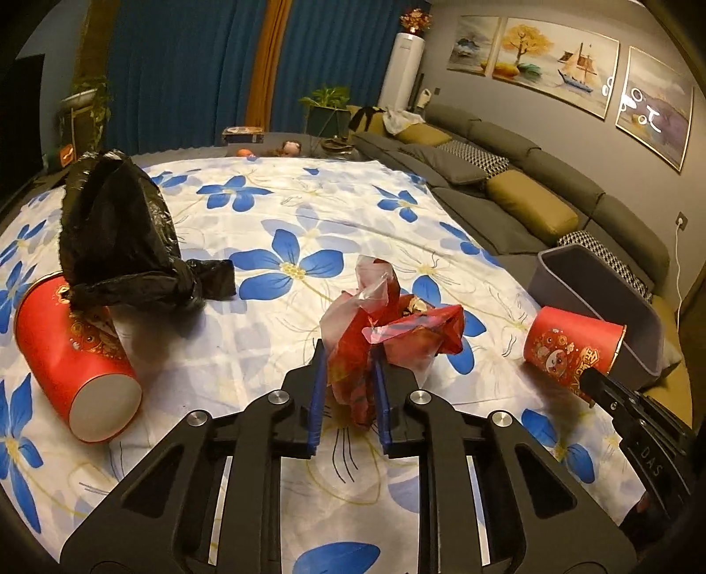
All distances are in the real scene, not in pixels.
The distance separating the point at (294, 337) and the point at (181, 280) is roughly 8.2 cm.
From the look of it, the point at (478, 402) is 16.1 cm from the camera.
The point at (294, 337) appears at a camera distance of 17.4 cm.
